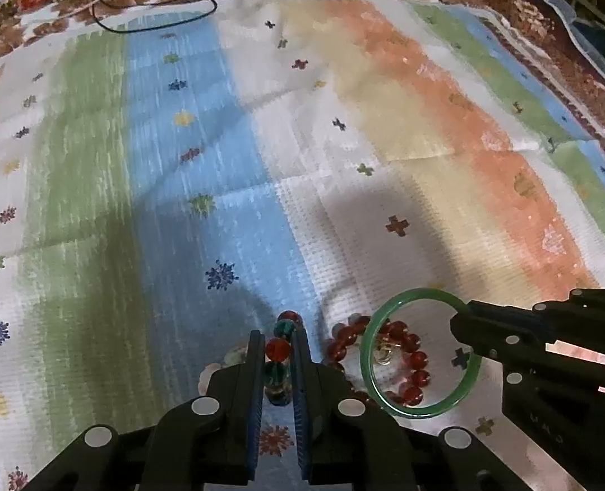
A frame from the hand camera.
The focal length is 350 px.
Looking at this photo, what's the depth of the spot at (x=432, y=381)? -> around 213 mm
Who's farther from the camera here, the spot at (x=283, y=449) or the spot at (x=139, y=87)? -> the spot at (x=139, y=87)
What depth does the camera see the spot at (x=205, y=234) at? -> around 247 mm
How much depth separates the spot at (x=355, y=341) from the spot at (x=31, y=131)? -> around 54 mm
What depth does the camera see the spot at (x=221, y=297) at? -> around 227 mm
